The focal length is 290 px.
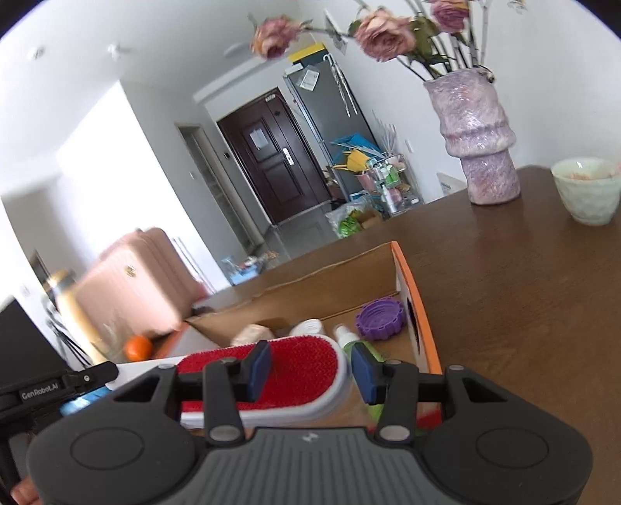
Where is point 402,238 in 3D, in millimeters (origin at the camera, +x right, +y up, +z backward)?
(155, 71, -471)

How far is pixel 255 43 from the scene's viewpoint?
0.930ft

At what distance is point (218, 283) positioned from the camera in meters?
2.92

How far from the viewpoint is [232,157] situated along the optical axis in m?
4.35

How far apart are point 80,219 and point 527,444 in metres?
3.89

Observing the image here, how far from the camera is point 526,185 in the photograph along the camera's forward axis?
41.2 centimetres

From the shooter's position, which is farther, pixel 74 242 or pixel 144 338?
pixel 74 242

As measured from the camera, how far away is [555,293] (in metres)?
0.21

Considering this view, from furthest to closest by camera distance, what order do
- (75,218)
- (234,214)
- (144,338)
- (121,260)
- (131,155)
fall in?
(234,214) → (75,218) → (131,155) → (144,338) → (121,260)

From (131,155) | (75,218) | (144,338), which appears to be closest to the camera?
(144,338)

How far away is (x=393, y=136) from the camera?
1.83 metres

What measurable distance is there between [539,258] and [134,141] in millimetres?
3138

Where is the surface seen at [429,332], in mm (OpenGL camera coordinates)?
(75, -33, -172)

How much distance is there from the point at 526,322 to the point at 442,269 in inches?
5.85

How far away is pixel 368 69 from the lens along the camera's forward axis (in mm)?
1484

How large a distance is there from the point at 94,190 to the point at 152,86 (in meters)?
1.43

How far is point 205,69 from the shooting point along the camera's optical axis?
2.89 meters

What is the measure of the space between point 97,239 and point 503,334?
3724mm

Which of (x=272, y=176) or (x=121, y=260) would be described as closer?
(x=121, y=260)

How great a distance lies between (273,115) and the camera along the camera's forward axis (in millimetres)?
4031

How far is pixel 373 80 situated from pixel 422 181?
769mm

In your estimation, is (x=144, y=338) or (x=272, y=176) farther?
(x=272, y=176)

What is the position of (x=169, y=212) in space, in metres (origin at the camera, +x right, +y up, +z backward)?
(-1.412, 0.677, -2.565)
